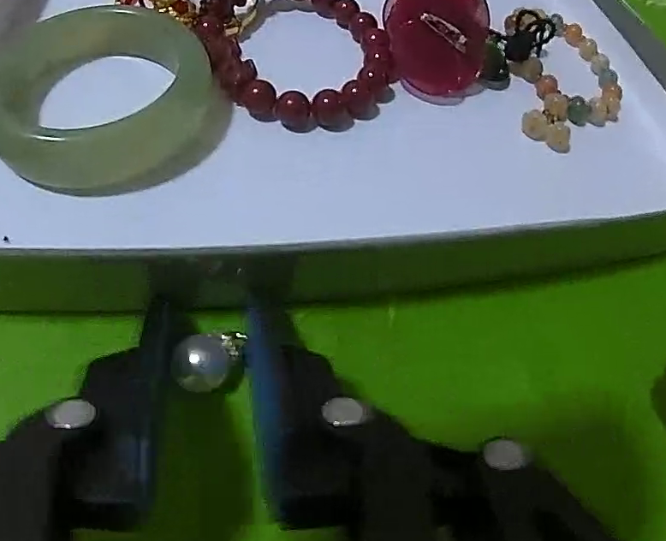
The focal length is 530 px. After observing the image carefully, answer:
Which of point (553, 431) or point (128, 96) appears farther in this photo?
point (128, 96)

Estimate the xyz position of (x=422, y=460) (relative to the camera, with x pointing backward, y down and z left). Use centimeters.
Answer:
(-7.6, 2.8, -1.4)

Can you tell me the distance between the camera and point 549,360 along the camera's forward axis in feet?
0.47

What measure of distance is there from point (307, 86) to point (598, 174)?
11.6cm

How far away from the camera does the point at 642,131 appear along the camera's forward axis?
20.2 centimetres

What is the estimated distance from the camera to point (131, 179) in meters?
0.14

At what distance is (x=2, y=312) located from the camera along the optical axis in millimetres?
118

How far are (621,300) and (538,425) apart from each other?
55 mm

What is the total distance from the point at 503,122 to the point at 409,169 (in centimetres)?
4.9

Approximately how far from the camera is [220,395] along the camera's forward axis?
4.81 inches

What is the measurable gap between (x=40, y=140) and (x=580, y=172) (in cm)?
18.2

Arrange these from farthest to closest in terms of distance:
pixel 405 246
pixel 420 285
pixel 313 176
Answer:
pixel 313 176, pixel 420 285, pixel 405 246

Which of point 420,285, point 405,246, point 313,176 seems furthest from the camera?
point 313,176

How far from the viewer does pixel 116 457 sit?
2.83 inches

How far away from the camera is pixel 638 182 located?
0.18 metres

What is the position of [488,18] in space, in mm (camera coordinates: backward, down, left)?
(-180, -91, -64)

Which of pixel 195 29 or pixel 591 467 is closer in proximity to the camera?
pixel 591 467

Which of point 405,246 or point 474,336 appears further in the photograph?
point 474,336

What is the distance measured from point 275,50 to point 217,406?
0.435 feet

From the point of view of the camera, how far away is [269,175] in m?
0.16

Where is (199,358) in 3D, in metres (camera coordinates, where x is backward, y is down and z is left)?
(-0.115, 0.020, 0.029)

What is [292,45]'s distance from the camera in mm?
190
